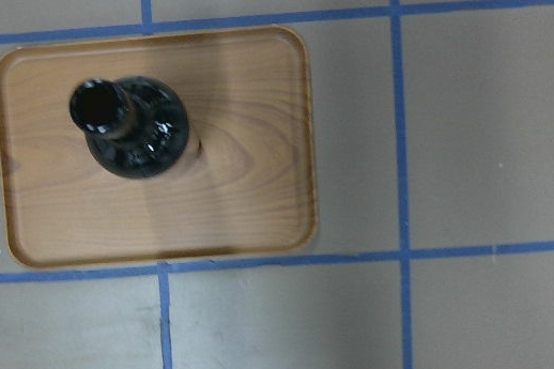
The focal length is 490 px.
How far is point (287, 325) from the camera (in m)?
0.498
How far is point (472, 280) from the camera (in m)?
0.491
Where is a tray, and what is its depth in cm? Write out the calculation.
Position in the image: (244, 199)
Edges: (1, 162), (311, 136)
Span in pixels = √((311 − 1)² + (162 − 136)²) = 311 px
Physical span ≈ 31.2 cm
Depth = focal length × physical span ÷ span in pixels = 490 × 31.2 ÷ 311 = 49.2 cm
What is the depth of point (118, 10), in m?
0.490
